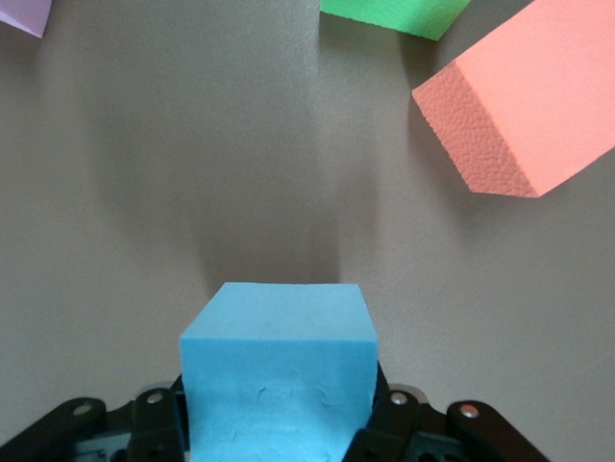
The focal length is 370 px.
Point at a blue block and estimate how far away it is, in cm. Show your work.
Location: (281, 356)
Endpoints: (183, 372), (376, 372)
Size in pixels = 376 − 183 = 193 px
Real size ≈ 5.8 cm
Distance from the camera = focal length × real size ÷ size in pixels = 370 × 5.8 ÷ 193 = 11.1 cm
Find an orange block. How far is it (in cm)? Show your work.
Location: (520, 111)
Endpoints: (496, 29), (590, 163)
Size in pixels = √((590 − 496)² + (163 − 29)²) = 164 px
Real size ≈ 5.9 cm
Distance from the camera = focal length × real size ÷ size in pixels = 370 × 5.9 ÷ 164 = 13.3 cm
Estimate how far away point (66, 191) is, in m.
0.194
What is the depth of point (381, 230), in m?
0.198
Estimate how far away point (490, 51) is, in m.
0.129
